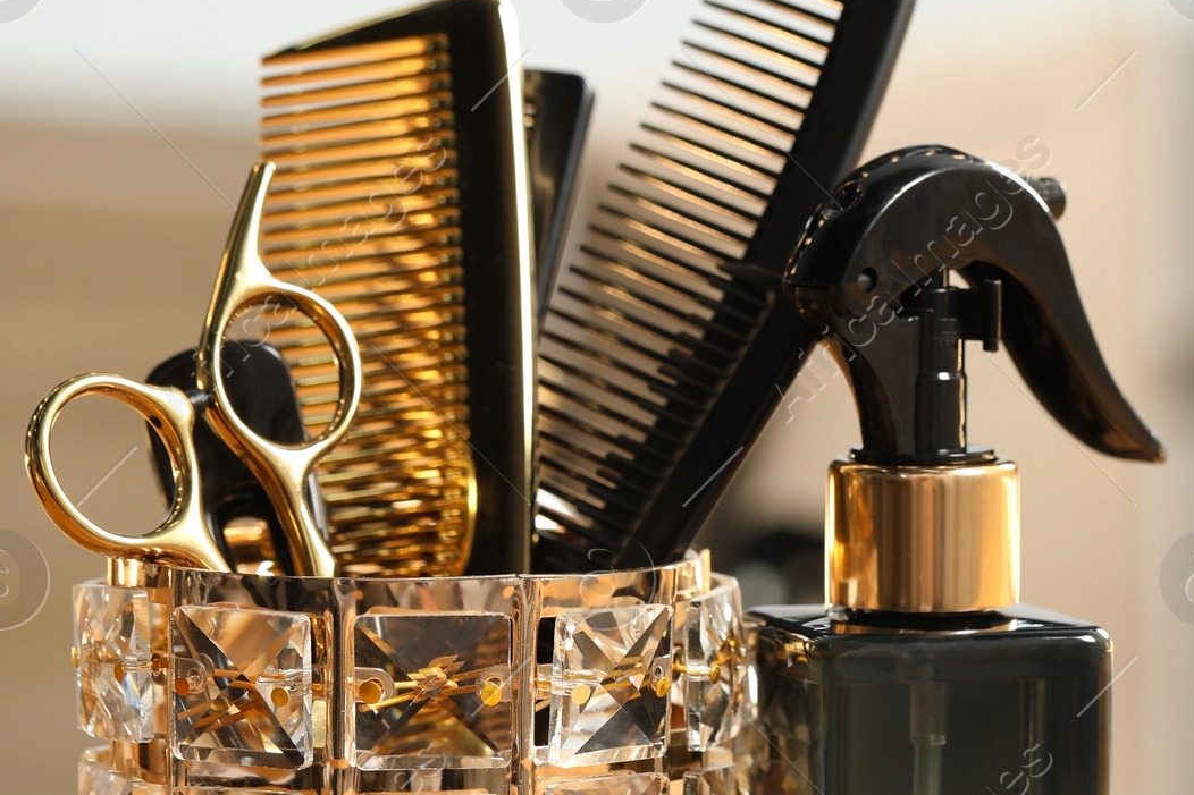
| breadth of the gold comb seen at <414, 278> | 1.5 inches. |
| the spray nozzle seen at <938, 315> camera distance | 20.2 inches. |
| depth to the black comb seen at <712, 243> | 22.0 inches. |
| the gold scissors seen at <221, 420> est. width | 2.4 inches. |
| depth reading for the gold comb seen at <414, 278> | 20.5 inches. |
